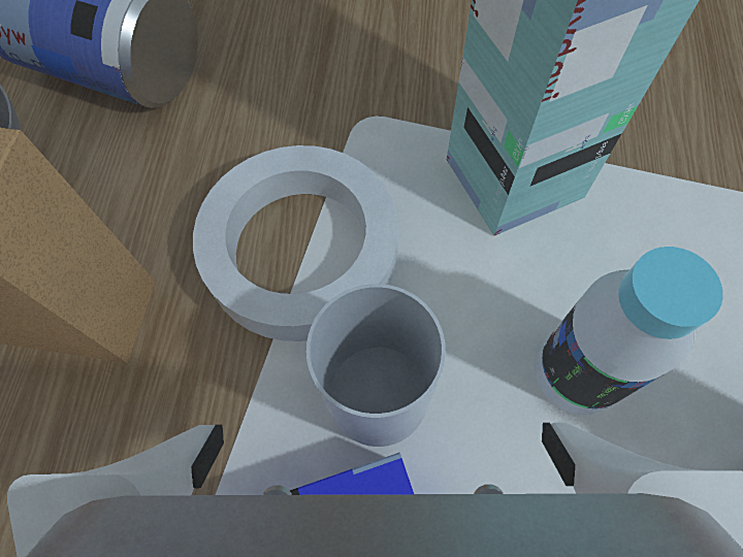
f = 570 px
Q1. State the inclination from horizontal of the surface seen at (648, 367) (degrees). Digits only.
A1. 68

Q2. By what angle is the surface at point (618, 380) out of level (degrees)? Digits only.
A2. 90

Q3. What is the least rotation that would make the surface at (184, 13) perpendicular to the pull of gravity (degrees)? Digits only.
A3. 90

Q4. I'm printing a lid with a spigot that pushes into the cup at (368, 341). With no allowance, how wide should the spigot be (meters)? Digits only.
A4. 0.05

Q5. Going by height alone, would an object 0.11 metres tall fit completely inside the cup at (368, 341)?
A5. No.

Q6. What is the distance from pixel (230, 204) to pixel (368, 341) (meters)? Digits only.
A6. 0.11

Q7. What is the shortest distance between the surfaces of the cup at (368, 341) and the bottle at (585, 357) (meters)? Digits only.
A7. 0.06

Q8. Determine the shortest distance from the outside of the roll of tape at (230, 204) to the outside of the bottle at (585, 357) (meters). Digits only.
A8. 0.09

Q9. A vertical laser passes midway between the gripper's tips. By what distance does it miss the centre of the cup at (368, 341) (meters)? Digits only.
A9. 0.04

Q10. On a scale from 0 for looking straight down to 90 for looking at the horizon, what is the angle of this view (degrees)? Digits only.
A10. 25

